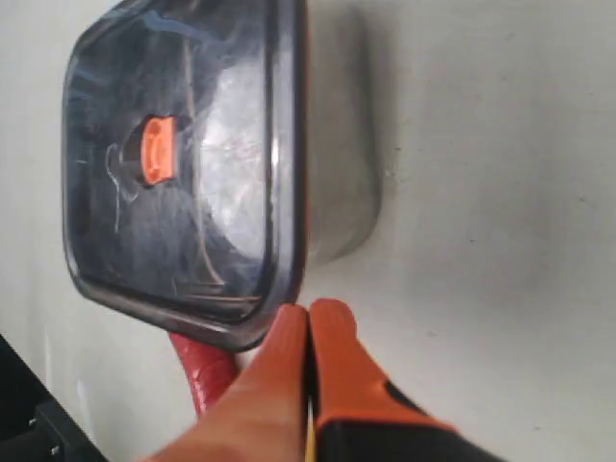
For this image, determine the depth of pixel (151, 192).
(a) 0.100 m (b) 0.201 m
Answer: b
Which is farther away in this picture, the box wall seen at (336, 153) or the sausage seen at (202, 371)?
(a) the sausage (b) the box wall
Answer: a
What's the distance from my viewpoint to the lid seen at (184, 153)?
(a) 0.182 m (b) 0.536 m (c) 0.313 m (d) 0.107 m
Answer: a
In this picture, how far from the camera is pixel (586, 423)?
(a) 0.160 m (b) 0.091 m
Answer: a
Could you tell me how far apart pixel (264, 303) and the sausage seen at (202, 371) really are?
(a) 0.161 m (b) 0.288 m
Answer: a
Quick one: how much further out is pixel (485, 22) than pixel (264, 303)?
(a) 0.012 m (b) 0.026 m (c) 0.054 m (d) 0.115 m
Answer: b
